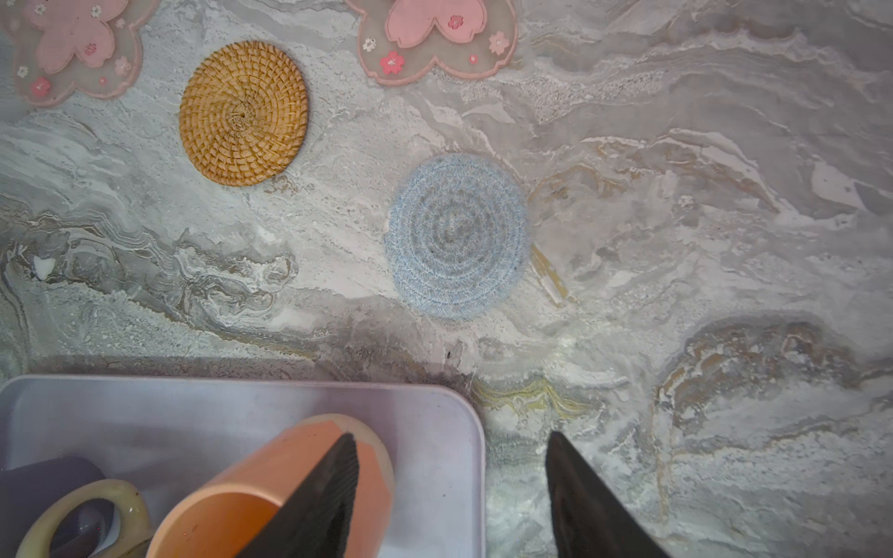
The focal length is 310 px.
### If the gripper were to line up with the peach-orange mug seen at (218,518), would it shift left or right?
For the peach-orange mug seen at (218,518), it's left.

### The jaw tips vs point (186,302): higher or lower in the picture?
The jaw tips are lower in the picture.

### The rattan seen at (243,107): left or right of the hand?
I'm going with left.

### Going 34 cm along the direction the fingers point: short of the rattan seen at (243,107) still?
no

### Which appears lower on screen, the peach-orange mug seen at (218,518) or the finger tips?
In the image, the peach-orange mug seen at (218,518) appears lower than the finger tips.

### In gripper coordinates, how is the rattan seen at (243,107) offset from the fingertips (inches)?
Go 6.3 in to the left, 3.4 in up and 8.2 in forward.

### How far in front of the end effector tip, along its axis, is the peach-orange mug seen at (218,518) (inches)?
About 1.1 in, forward only.

